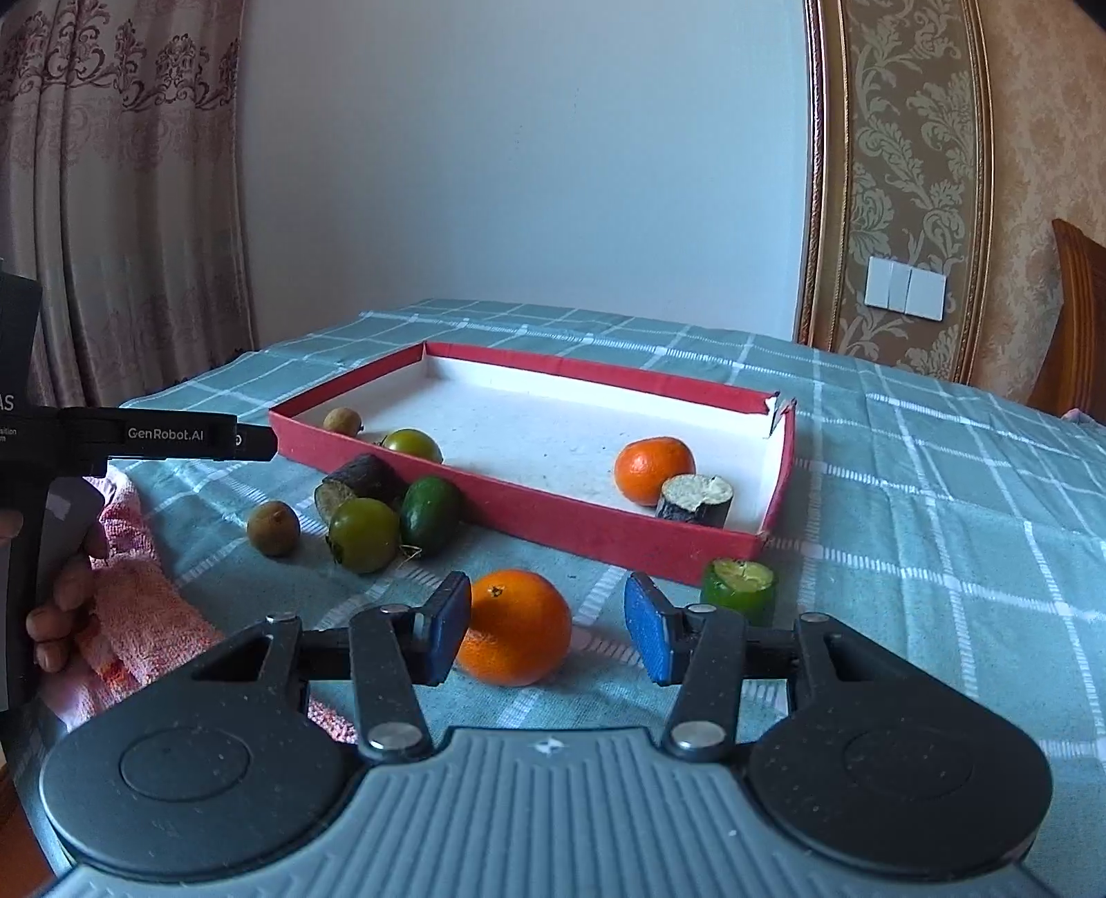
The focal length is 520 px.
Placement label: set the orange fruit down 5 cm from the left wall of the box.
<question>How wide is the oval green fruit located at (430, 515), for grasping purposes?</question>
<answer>3.1 cm</answer>
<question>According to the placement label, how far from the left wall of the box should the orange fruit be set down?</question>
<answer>The orange fruit should be set down 5 cm from the left wall of the box.</answer>
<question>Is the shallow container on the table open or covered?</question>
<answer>Open</answer>
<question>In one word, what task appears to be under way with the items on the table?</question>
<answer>Sorting</answer>
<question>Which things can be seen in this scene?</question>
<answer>The scene shows a red and white box, orange and green fruits, small brown round items, cut pieces of produce, a pink towel, a checked tablecloth, a curtain, wall switches, part of a wooden chair and gripper devices.</answer>
